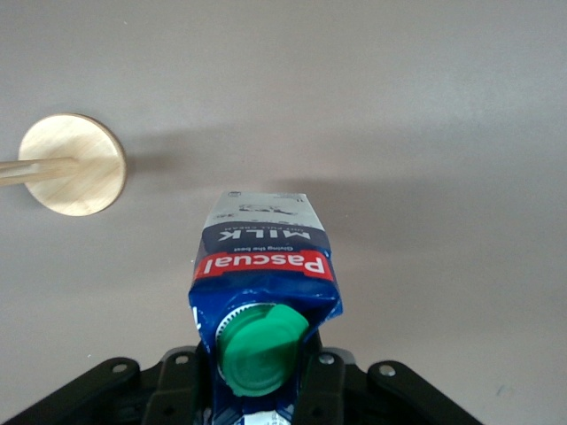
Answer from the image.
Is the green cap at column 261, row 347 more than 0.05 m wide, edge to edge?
No.

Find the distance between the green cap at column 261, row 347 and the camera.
About 11.9 cm.

